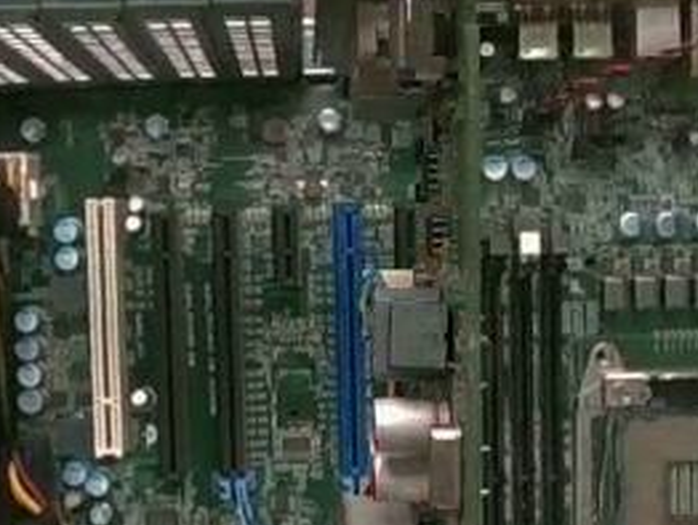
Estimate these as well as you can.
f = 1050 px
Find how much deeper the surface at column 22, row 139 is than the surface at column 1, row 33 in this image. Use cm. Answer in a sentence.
The surface at column 22, row 139 sits 8.0 centimetres further back.
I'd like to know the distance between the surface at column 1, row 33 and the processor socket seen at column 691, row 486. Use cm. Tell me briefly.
Estimated: 26.5 centimetres.
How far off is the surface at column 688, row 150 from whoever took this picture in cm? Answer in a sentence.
It's roughly 36.3 centimetres from the lens.
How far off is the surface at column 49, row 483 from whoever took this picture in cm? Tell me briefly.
Estimated at 34.8 centimetres.
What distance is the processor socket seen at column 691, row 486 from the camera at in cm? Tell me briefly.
36.1 centimetres.
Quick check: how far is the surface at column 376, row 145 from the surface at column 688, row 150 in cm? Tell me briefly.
Approximately 10.7 centimetres.
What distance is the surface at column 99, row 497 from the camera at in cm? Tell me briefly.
35.4 centimetres.
